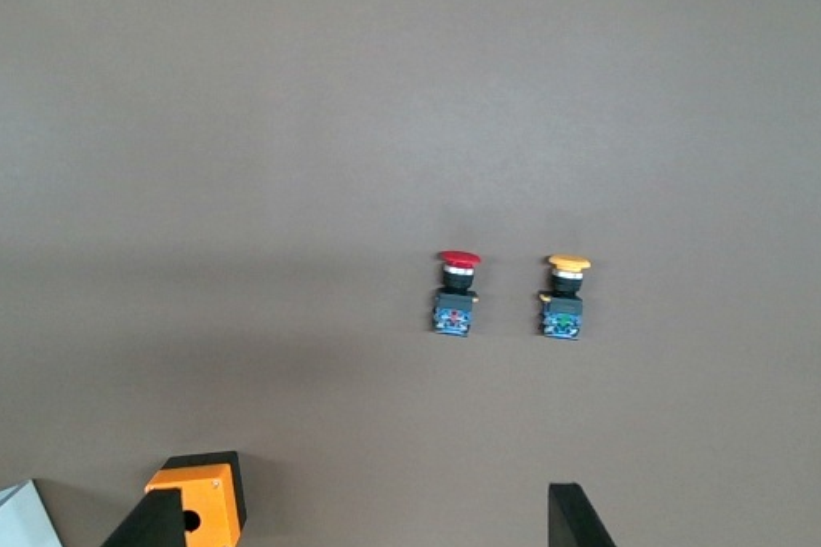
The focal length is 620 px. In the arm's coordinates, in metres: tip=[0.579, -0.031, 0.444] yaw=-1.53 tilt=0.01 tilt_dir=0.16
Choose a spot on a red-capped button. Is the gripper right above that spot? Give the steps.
Red-capped button: pixel (458, 259)
Going straight down, the gripper lands at: (392, 282)
Gap right in the picture ≈ 0.063 m
Gap up in the picture ≈ 0.023 m
Picture right, in the arm's axes = (cos(yaw), sin(yaw)) = (cos(-1.53), sin(-1.53)) = (0.041, -0.999)
Picture up, in the arm's axes = (-sin(yaw), cos(yaw)) = (0.999, 0.041)
Move = gap right × picture right + gap up × picture up = 0.063 × (0.041, -0.999) + 0.023 × (0.999, 0.041) = (0.026, -0.062) m
Target = tip + move = (0.579, -0.031) + (0.026, -0.062) = (0.605, -0.093) m
Length of the move = √(0.026² + (-0.062)²) = 0.067 m
Lined up (within 0.02 m)? 0.067 ≥ 0.02, so no
